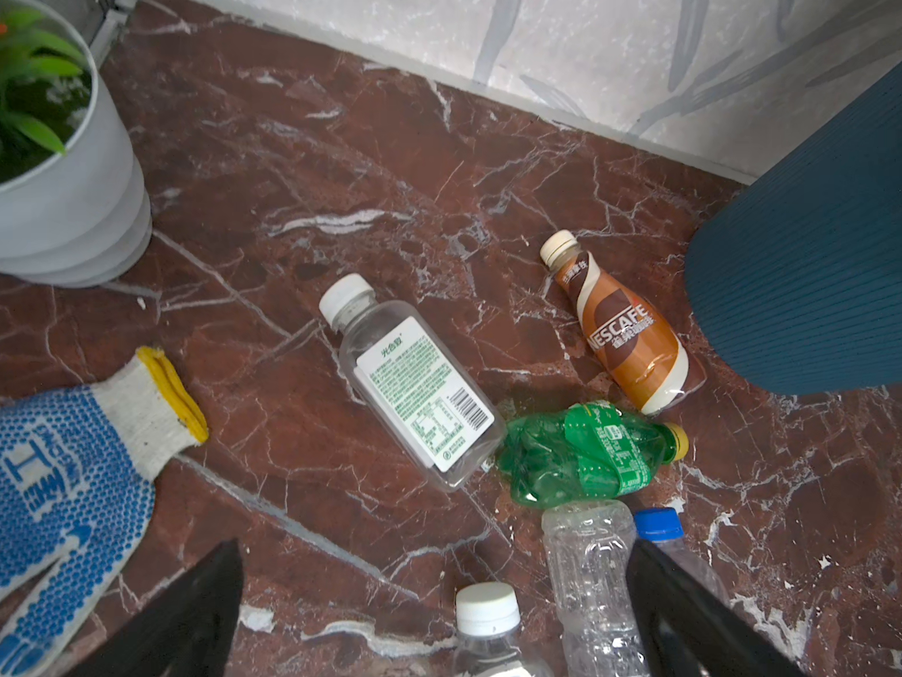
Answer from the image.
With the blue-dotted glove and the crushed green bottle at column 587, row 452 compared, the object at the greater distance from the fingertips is the blue-dotted glove.
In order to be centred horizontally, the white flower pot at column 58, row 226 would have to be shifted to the right.
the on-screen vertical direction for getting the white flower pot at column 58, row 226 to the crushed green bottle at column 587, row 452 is down
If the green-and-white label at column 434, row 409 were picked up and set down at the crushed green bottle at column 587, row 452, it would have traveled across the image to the right.
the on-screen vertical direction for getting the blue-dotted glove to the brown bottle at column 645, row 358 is up
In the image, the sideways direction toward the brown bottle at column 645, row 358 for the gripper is right.
